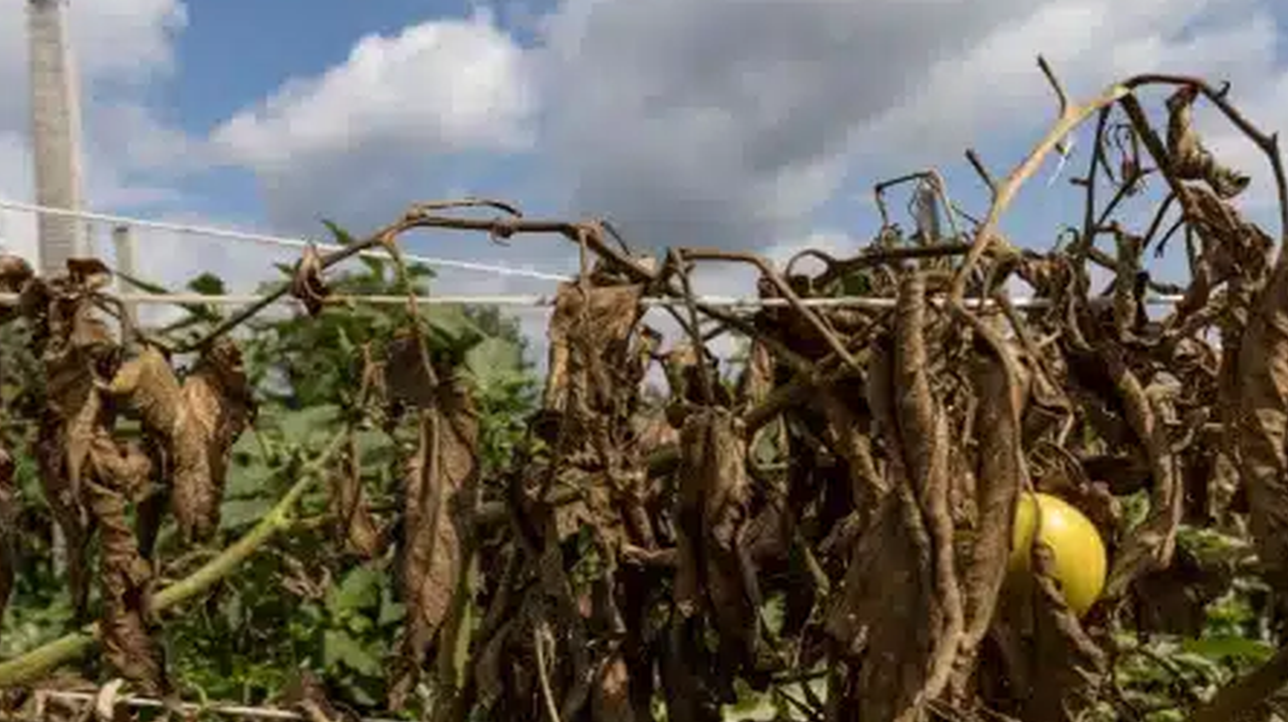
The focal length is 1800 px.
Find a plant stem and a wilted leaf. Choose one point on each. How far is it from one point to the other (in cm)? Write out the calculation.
Plant stem: pixel (158, 598), depth: about 59.8 cm
Wilted leaf: pixel (436, 523), depth: about 52.4 cm
Difference in the image plane: about 10.0 cm
Depth difference = 59.8 - 52.4 = 7.4 cm
Total distance = sqrt(difference in the image plane^2 + depth difference^2) = sqrt(10.0^2 + 7.4^2) = 12.4 cm
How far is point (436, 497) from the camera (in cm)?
52.4
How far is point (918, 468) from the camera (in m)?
0.460
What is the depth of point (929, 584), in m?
0.456
